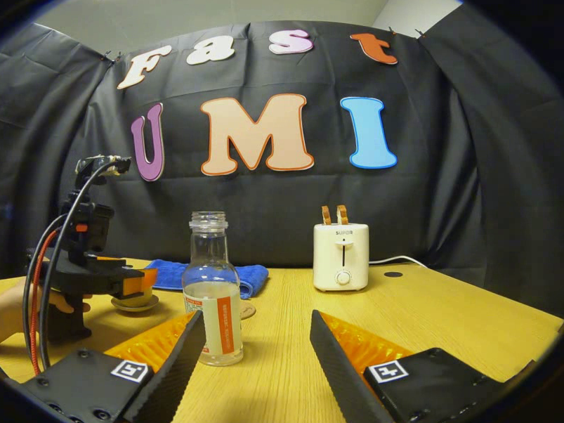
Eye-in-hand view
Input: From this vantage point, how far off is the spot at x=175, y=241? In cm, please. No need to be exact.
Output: approx. 73 centimeters
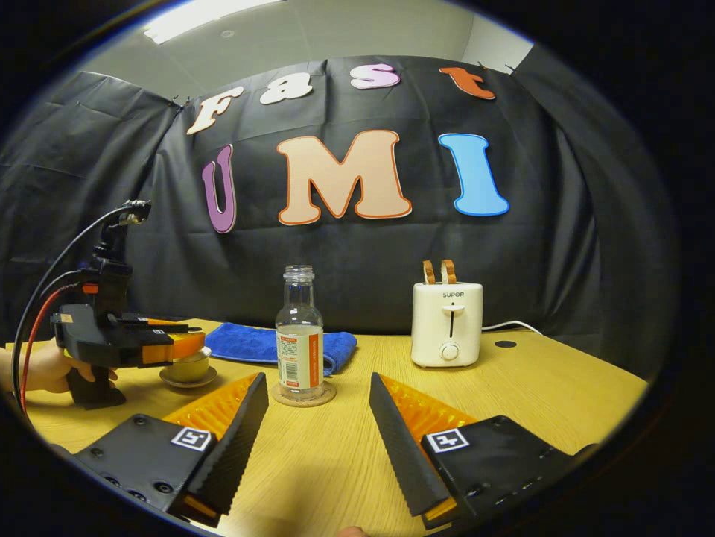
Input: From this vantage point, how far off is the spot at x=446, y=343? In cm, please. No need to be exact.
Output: approx. 36 centimeters
